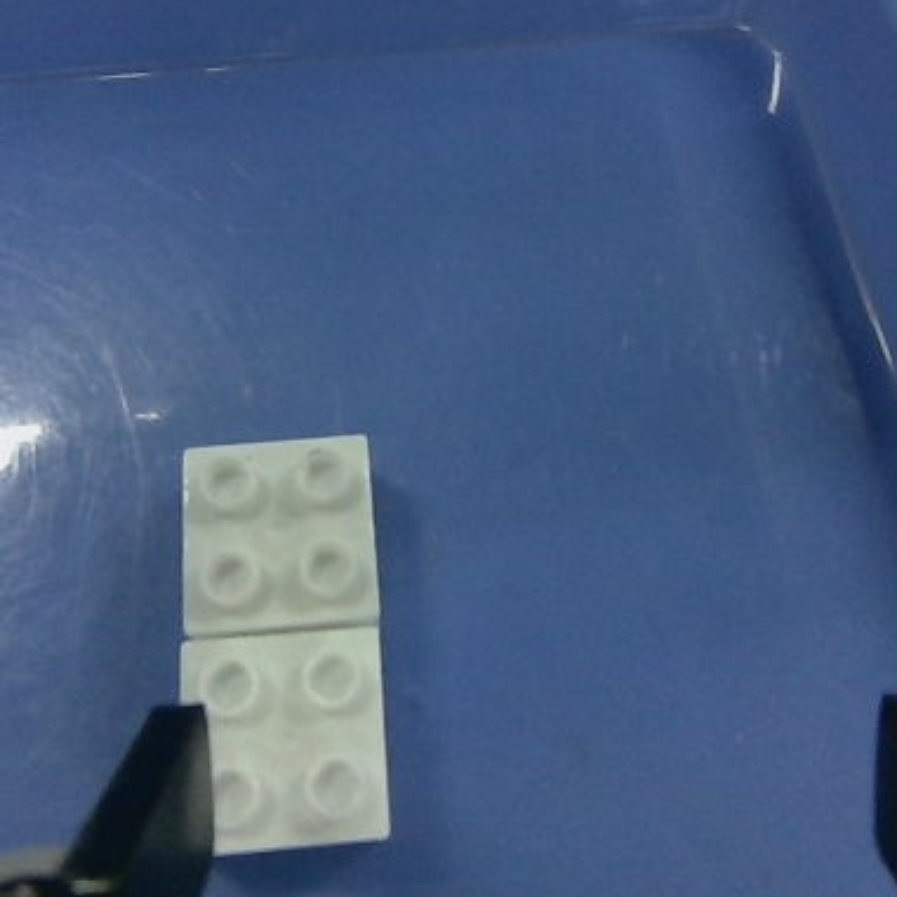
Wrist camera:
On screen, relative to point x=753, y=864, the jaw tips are higher.
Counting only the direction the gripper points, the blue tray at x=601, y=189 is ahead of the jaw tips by 9.2 cm.
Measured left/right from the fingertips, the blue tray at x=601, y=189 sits 2.0 cm to the right.
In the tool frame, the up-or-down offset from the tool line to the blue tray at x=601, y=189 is 8.0 cm up.
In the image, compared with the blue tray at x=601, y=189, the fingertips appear lower.
